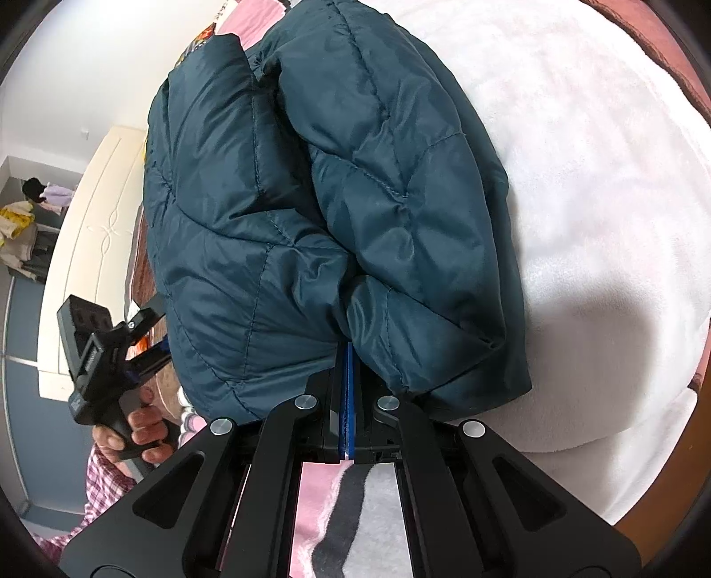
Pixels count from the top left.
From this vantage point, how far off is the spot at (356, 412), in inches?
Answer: 3.2
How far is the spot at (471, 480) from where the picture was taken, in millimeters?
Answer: 51
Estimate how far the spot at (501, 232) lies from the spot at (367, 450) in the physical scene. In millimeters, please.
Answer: 91
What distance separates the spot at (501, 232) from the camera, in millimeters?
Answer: 95
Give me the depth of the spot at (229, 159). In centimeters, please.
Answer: 10.9
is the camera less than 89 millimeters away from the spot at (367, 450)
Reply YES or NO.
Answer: YES
